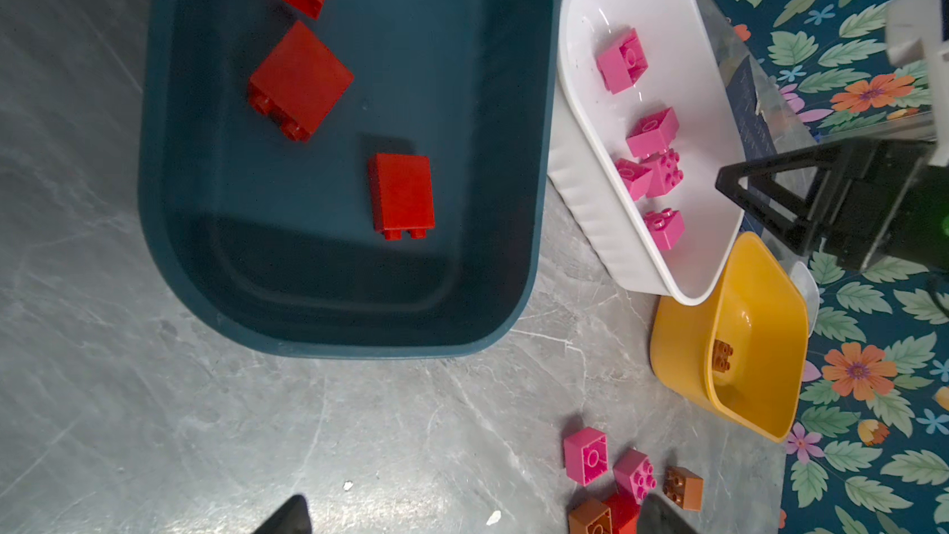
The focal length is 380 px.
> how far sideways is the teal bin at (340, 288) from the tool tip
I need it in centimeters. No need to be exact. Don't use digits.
left by eight centimetres
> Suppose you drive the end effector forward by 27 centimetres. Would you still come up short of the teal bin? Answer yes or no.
no
